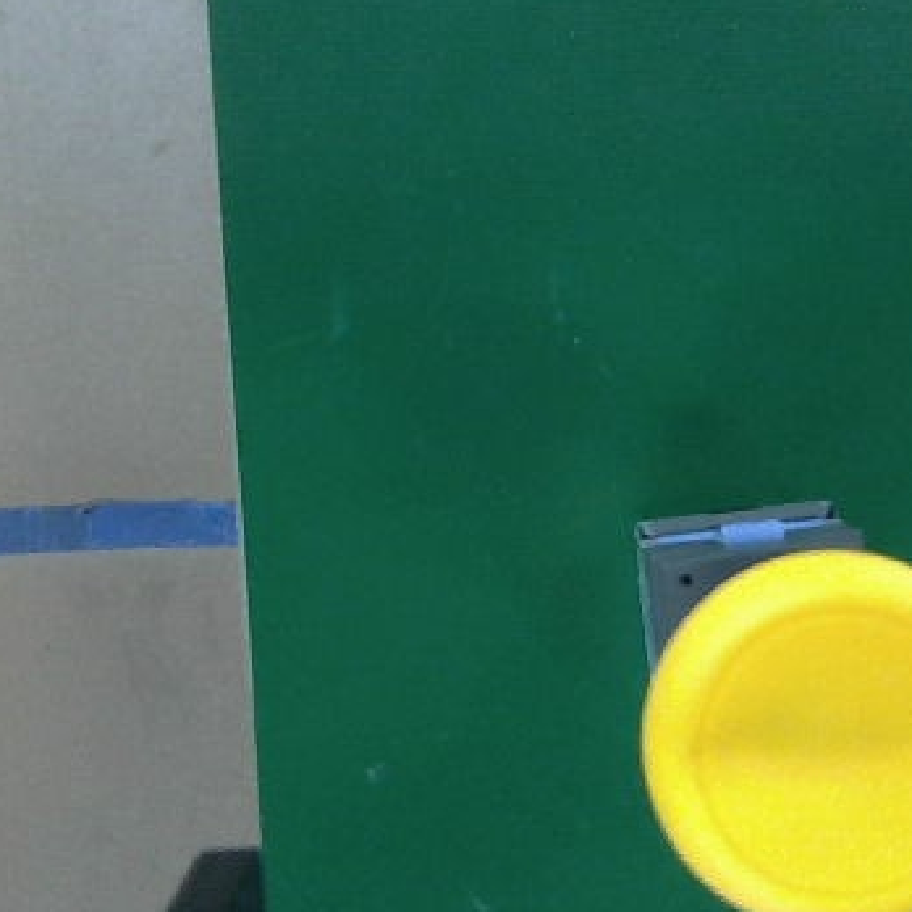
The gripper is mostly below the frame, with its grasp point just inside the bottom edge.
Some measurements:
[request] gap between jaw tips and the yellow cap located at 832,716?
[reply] 2 inches
